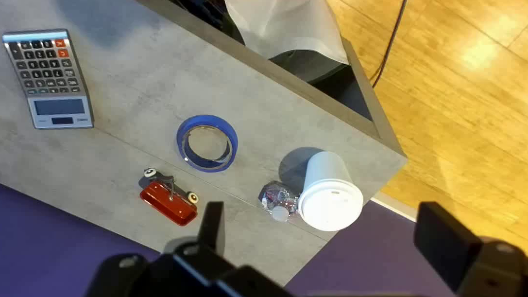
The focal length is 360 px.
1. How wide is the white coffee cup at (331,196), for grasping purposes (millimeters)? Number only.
83
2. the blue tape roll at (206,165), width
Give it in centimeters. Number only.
9.7
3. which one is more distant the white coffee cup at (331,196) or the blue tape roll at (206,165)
blue tape roll
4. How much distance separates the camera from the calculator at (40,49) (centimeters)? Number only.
51.7
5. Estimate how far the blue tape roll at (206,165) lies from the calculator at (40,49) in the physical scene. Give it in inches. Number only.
11.6
